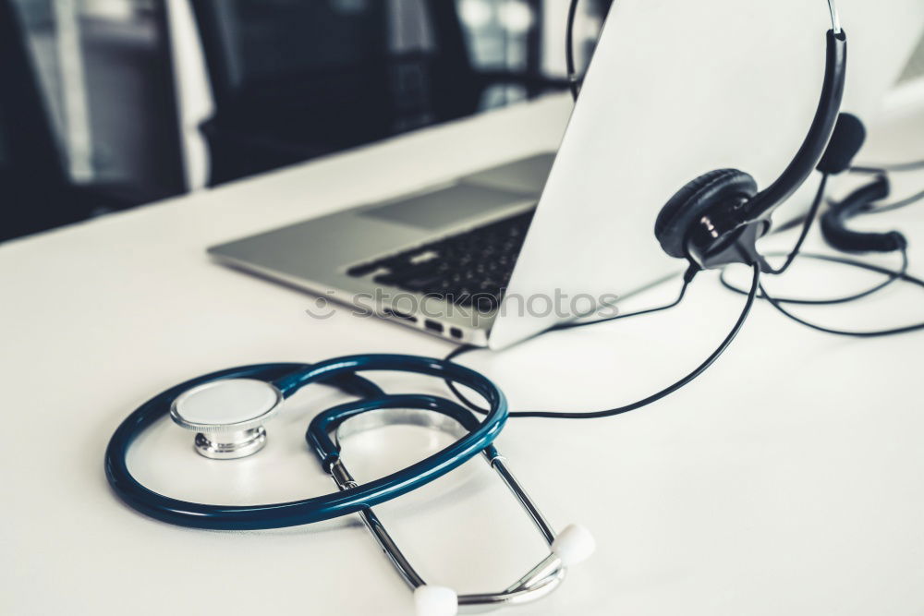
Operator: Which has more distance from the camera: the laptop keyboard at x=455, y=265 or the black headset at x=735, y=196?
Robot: The laptop keyboard.
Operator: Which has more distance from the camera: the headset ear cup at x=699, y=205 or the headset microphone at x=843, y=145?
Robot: The headset microphone.
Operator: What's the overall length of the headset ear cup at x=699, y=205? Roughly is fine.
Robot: 0.06 meters.
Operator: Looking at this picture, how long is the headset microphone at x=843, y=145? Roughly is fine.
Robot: 0.04 meters.
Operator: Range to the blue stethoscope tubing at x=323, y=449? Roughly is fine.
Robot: 0.63 meters.
